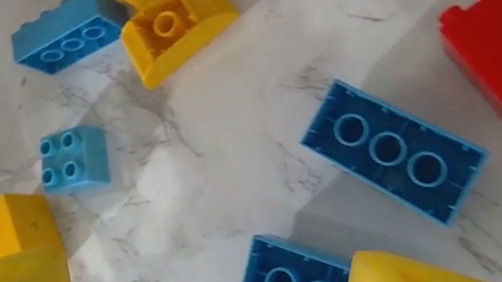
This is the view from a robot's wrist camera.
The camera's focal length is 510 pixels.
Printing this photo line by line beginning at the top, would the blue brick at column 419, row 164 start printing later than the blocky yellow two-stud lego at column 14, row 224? No.
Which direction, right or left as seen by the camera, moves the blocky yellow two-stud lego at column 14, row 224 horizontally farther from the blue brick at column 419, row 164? Left.
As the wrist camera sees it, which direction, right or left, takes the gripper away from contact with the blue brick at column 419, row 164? Left.
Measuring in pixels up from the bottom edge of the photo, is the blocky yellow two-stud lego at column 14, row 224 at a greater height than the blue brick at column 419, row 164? No.
